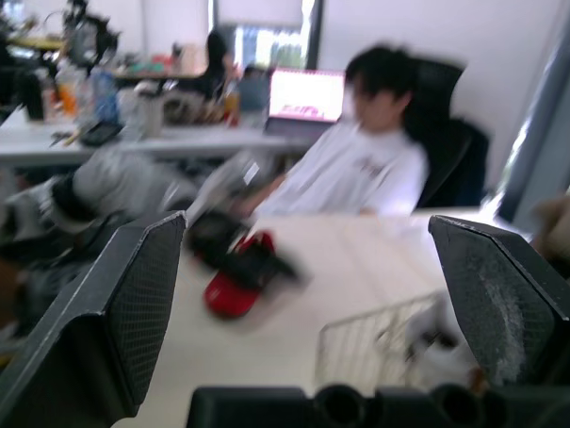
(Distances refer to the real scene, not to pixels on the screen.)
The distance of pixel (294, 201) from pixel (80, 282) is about 99 cm.
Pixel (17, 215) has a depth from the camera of 44 cm.
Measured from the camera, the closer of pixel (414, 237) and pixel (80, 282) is pixel (80, 282).
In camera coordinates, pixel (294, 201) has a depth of 106 cm.
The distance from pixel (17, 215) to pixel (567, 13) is 123 cm.
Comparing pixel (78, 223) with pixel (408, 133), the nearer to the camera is pixel (78, 223).
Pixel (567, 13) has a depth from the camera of 90 cm.
